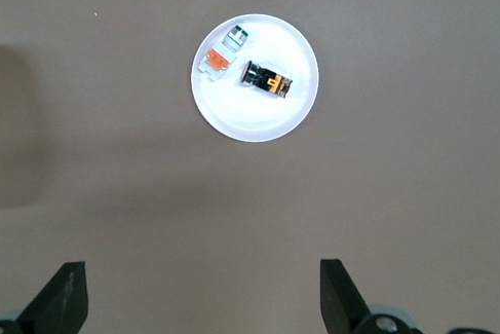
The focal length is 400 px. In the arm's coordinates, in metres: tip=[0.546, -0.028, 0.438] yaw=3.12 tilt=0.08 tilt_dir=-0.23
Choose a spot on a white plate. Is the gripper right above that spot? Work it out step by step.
White plate: at (247, 115)
Spot straight below the gripper: (240, 133)
Error right in the picture: about 0.010 m
Error up in the picture: about 0.026 m
Picture right, in the arm's axes = (cos(yaw), sin(yaw)) = (cos(3.12), sin(3.12)) = (-1.000, 0.022)
Picture up, in the arm's axes = (-sin(yaw), cos(yaw)) = (-0.022, -1.000)
Move = error right * picture right + error up * picture up = 0.010 * (-1.000, 0.022) + 0.026 * (-0.022, -1.000) = (-0.011, -0.026) m
Target = tip + move = (0.546, -0.028) + (-0.011, -0.026) = (0.535, -0.054) m
Distance to move = sqrt((-0.011)^2 + (-0.026)^2) = 0.028 m
Lined up (within 0.02 m)? 0.028 >= 0.02, so no
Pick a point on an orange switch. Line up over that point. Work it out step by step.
Orange switch: at (219, 60)
Spot straight below the gripper: (240, 133)
Error right in the picture: about -0.029 m
Error up in the picture: about 0.107 m
Picture right, in the arm's axes = (cos(yaw), sin(yaw)) = (cos(3.12), sin(3.12)) = (-1.000, 0.022)
Picture up, in the arm's axes = (-sin(yaw), cos(yaw)) = (-0.022, -1.000)
Move = error right * picture right + error up * picture up = -0.029 * (-1.000, 0.022) + 0.107 * (-0.022, -1.000) = (0.027, -0.108) m
Target = tip + move = (0.546, -0.028) + (0.027, -0.108) = (0.573, -0.136) m
Distance to move = sqrt(0.027^2 + (-0.108)^2) = 0.111 m
Already lined up (within 0.02 m)? 0.111 >= 0.02, so no
